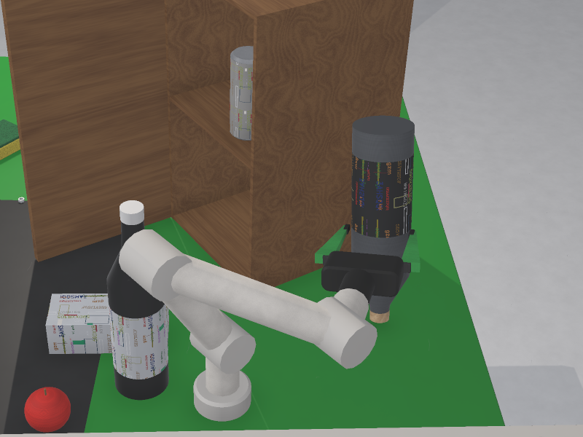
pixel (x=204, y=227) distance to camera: 1.73 metres
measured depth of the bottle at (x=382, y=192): 1.42 metres
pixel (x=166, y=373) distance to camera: 1.41 metres
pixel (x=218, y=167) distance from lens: 1.75 metres
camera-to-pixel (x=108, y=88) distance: 1.54 metres
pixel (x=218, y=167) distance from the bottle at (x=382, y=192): 0.43 metres
